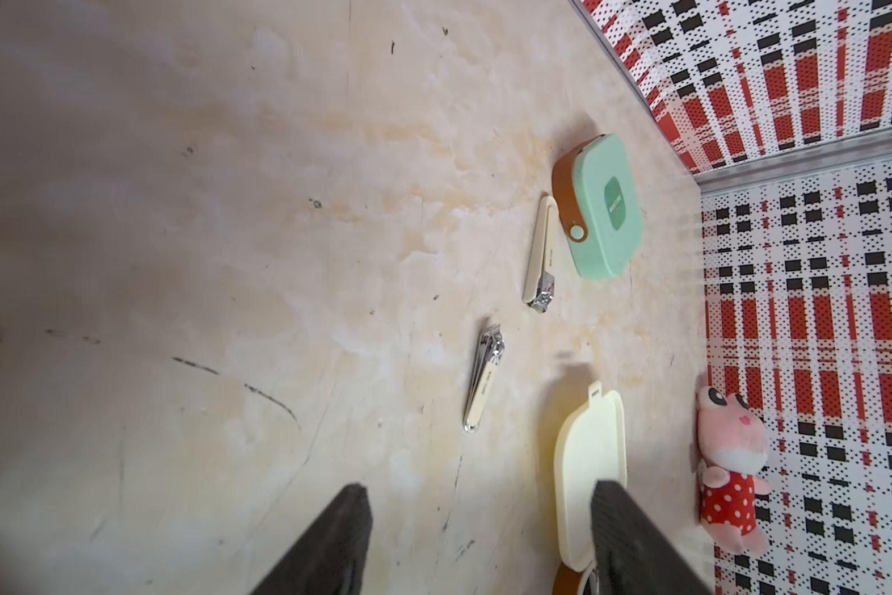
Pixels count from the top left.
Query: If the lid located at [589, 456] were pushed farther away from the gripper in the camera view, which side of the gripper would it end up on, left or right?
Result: right
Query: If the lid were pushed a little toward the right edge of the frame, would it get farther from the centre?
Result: yes
